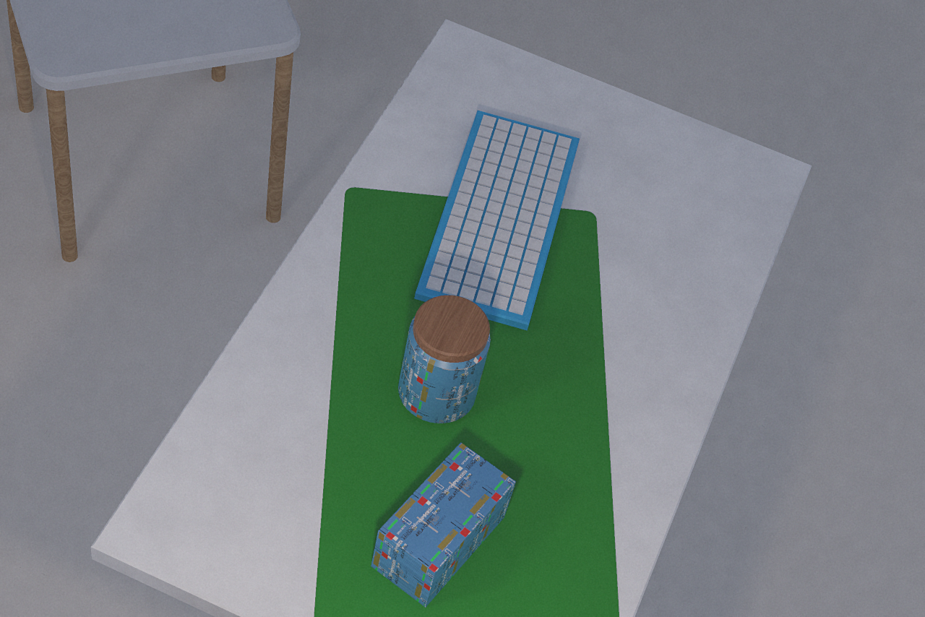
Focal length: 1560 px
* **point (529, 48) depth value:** 332 cm
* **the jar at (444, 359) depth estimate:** 155 cm
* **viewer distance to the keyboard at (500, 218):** 181 cm
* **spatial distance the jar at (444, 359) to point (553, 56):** 187 cm
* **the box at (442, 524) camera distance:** 149 cm
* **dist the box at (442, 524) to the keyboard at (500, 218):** 45 cm
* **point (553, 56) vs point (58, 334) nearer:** Point (58, 334)
